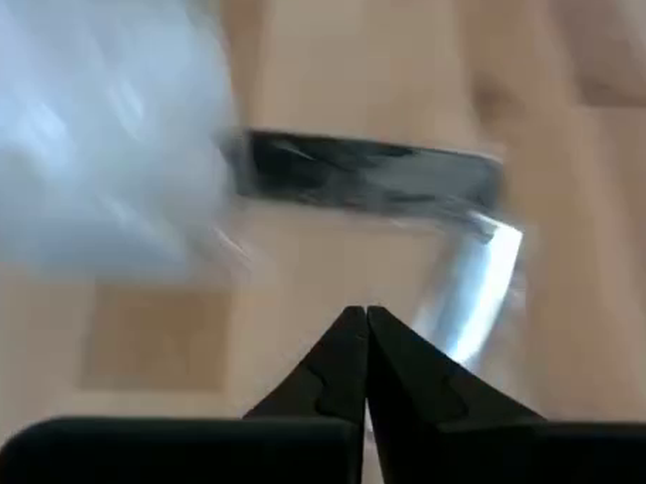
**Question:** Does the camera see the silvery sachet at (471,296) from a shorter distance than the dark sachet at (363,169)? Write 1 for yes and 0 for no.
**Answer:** 1

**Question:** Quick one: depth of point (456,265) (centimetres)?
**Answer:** The depth is 15.4 centimetres.

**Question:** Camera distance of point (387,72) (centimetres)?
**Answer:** Roughly 19.4 centimetres.

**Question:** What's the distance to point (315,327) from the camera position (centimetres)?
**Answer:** It's 14.5 centimetres away.

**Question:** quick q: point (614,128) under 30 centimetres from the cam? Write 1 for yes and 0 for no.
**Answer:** 1

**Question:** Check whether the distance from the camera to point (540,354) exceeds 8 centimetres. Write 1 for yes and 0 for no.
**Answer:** 1

